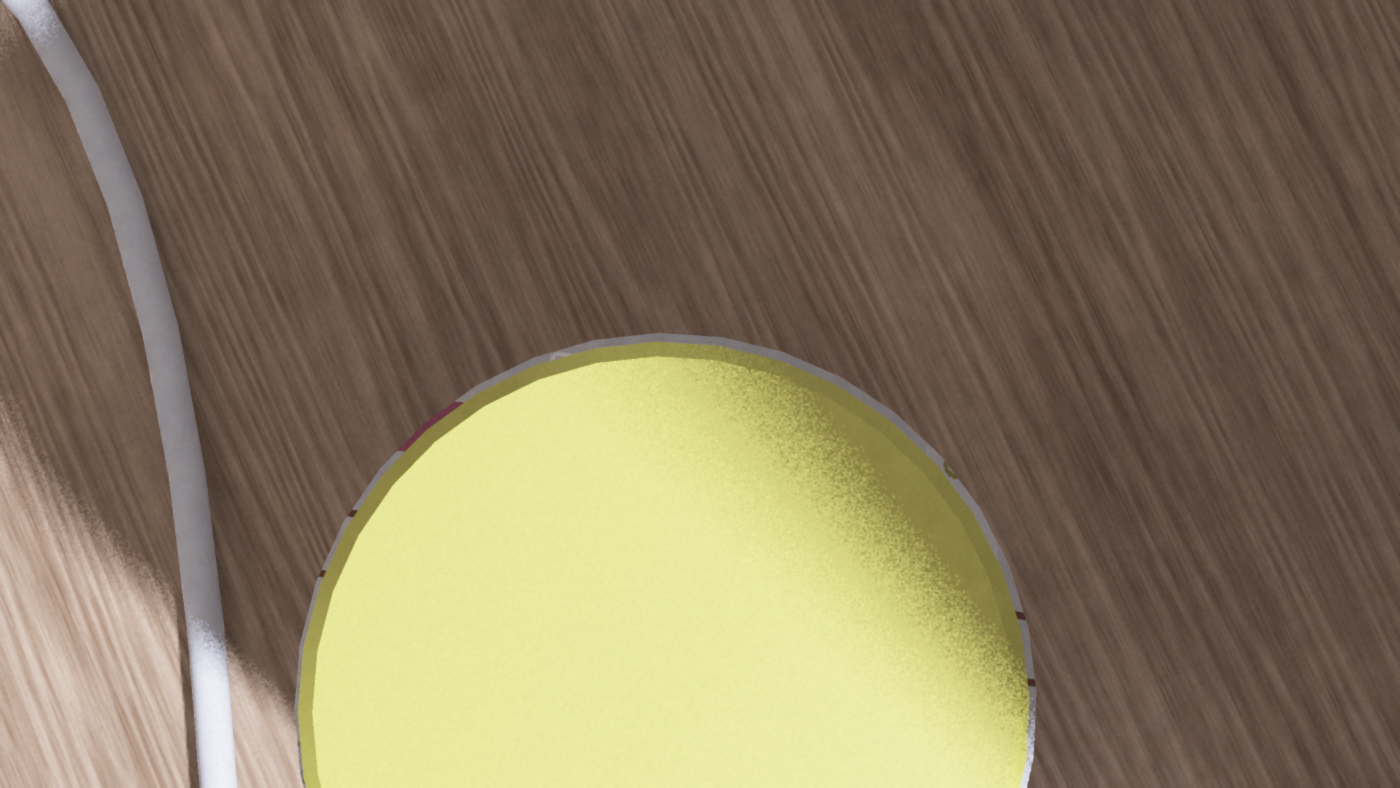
I need to know if the spot at (145, 445) is closer than 50 cm to the camera.
yes
I need to know if the spot at (878, 202) is closer than 90 cm to the camera.
yes
I need to know if the spot at (529, 28) is closer than 30 cm to the camera.
no
I need to know if the spot at (1044, 705) is closer than 20 cm to the camera.
no
